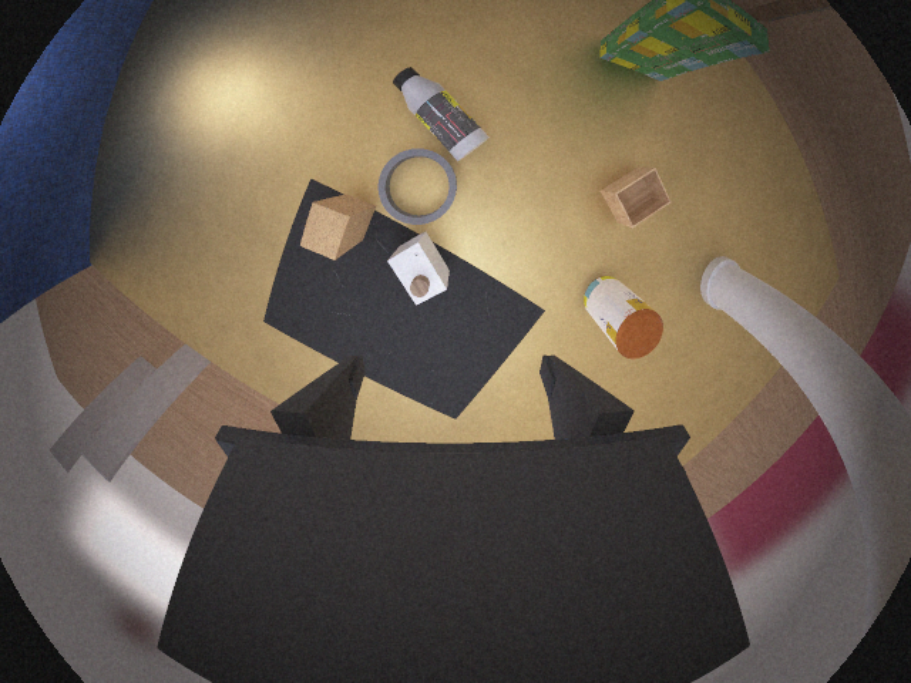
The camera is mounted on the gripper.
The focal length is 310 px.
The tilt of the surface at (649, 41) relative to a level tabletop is 90 deg.
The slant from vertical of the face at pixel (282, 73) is 90 deg.
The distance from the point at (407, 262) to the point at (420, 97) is 18.8 centimetres.
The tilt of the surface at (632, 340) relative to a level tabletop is 0 deg.
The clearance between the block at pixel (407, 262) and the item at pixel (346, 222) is 4.9 centimetres.
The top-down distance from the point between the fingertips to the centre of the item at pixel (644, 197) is 23.5 centimetres.
